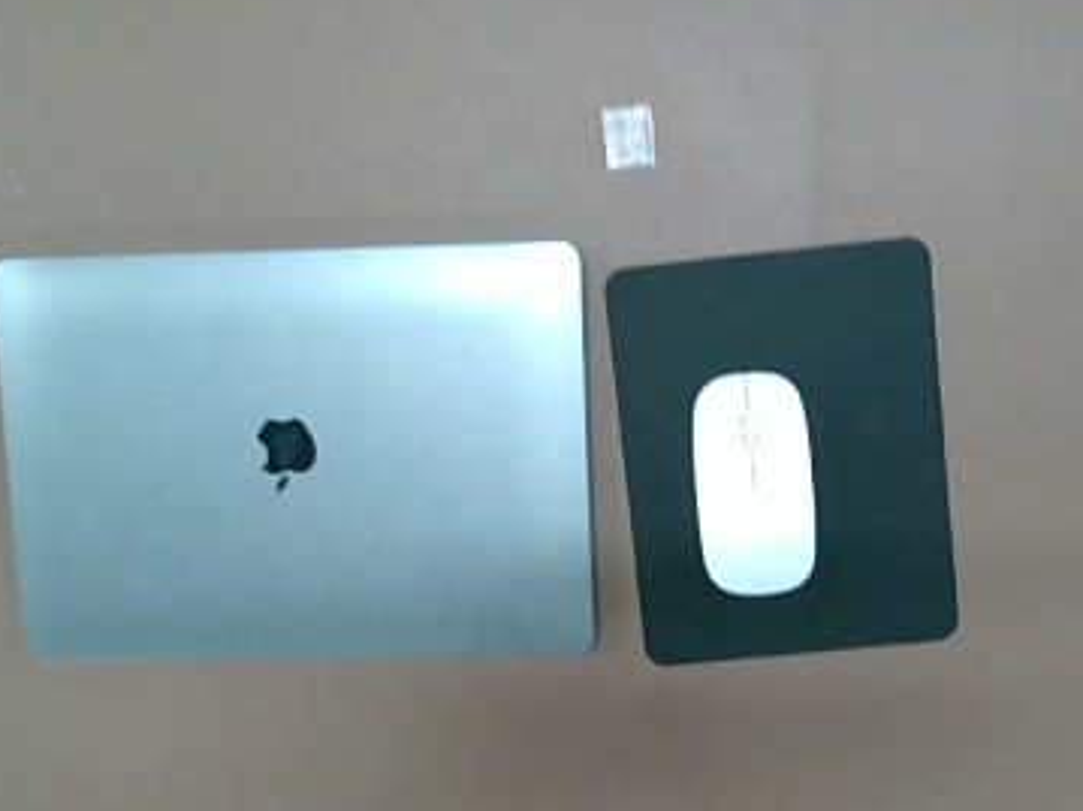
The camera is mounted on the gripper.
How big is the white oval mouse along its longest side in inches? Return JSON. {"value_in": 4.6}
Width of the white oval mouse greater than 4 in? Return JSON. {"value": false}
Please report the distance between the lens and the small pale scrap. Measure in inches. Return JSON. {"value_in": 22.8}
